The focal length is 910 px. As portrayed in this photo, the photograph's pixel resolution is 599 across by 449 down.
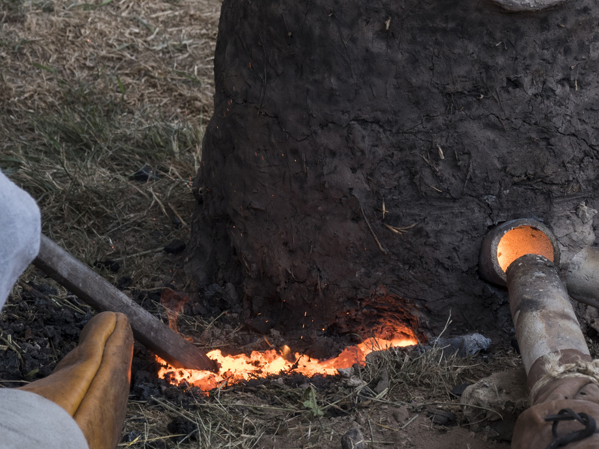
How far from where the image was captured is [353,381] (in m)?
2.56

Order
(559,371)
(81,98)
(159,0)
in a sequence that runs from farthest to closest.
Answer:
(159,0)
(81,98)
(559,371)

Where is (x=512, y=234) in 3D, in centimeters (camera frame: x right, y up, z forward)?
(64, -3, 282)

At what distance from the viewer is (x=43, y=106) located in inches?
169

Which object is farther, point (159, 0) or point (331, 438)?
point (159, 0)

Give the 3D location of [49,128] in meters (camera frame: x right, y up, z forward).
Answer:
(-1.13, 0.43, 4.05)

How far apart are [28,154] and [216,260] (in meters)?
1.25

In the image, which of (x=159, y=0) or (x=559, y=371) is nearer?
(x=559, y=371)

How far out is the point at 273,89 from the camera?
2.70 m

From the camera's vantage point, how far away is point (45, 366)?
2665 mm

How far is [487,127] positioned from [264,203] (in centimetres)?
70

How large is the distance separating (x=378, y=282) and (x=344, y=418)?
0.49 m

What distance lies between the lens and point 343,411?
2.47 meters

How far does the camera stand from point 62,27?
4.93m

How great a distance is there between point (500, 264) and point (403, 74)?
25.4 inches

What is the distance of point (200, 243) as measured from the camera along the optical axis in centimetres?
316

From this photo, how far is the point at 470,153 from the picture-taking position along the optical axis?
2.60m

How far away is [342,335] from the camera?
2839 mm

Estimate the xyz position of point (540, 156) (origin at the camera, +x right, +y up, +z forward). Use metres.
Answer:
(0.68, 0.19, 2.64)

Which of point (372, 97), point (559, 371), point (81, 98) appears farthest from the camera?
point (81, 98)

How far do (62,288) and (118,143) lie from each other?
3.30 ft

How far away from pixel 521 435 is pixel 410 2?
1.13 m

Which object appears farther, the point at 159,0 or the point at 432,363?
the point at 159,0
